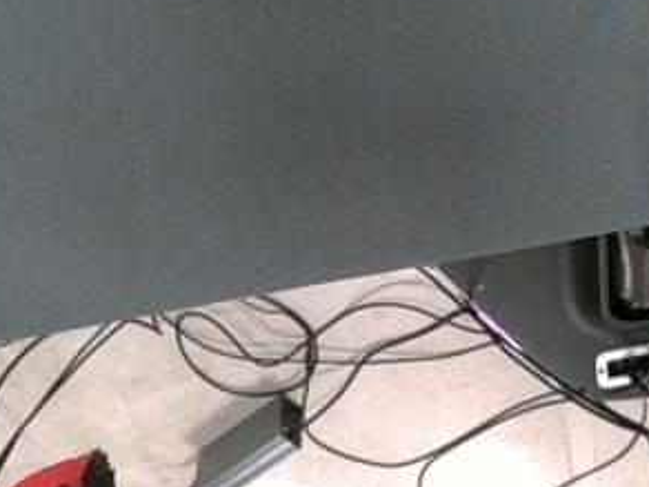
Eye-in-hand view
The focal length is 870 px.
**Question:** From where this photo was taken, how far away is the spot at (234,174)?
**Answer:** Somewhere near 23.1 centimeters.

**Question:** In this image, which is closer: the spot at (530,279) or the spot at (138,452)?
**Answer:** The spot at (530,279) is the nearer one.

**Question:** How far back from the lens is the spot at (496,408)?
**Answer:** That's 147.5 centimeters.

